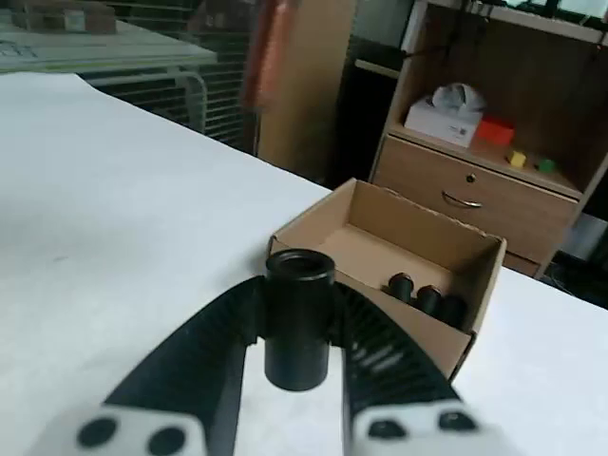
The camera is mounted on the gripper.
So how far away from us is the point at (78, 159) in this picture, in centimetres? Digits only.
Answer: 44.5
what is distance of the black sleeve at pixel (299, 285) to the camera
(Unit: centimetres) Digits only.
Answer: 12.1
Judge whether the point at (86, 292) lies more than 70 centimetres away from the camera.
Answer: No.
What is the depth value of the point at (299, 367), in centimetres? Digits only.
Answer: 13.1
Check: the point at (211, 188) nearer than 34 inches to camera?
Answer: Yes.
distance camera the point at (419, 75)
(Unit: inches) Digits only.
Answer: 47.8
